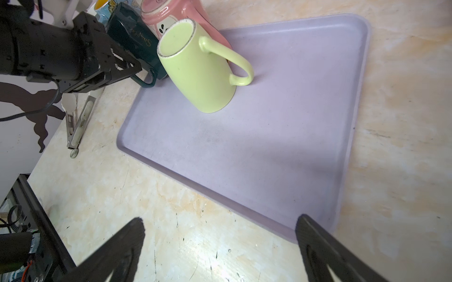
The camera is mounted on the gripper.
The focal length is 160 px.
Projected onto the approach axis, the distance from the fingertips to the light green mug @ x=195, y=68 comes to 14.9 cm.
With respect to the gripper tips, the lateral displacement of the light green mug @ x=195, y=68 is 3.2 cm to the left.
